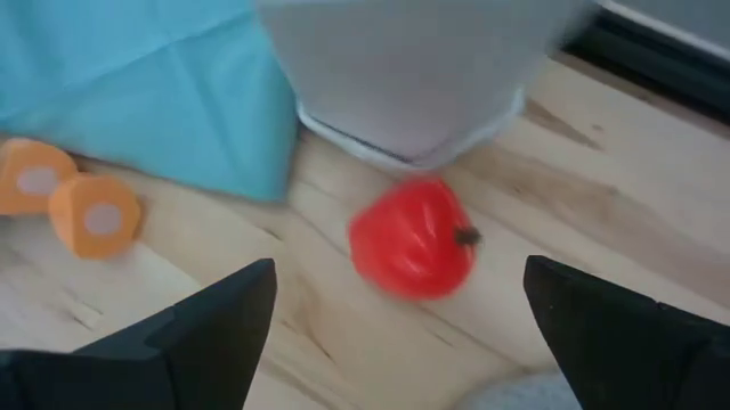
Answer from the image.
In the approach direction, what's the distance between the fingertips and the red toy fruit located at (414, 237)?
Approx. 4.3 centimetres.
